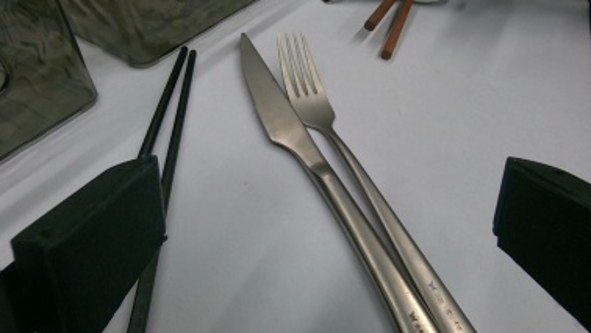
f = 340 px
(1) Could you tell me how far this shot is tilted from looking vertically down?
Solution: 38°
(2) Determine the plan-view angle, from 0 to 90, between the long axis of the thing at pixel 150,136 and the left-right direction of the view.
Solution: 89°
